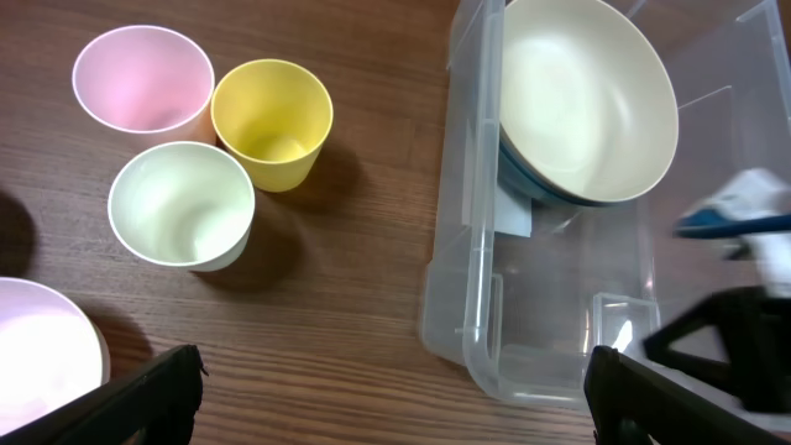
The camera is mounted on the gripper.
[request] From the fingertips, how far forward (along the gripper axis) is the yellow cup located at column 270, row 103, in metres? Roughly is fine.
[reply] Approx. 0.24 m.
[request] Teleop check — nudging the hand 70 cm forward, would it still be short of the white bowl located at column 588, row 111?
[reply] No.
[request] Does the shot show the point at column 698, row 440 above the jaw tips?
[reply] No.
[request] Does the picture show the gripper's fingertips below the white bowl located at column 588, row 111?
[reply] Yes.
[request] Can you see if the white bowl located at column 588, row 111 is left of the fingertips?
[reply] No.
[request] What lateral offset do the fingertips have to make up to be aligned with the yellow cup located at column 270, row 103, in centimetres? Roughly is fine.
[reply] 10 cm left.
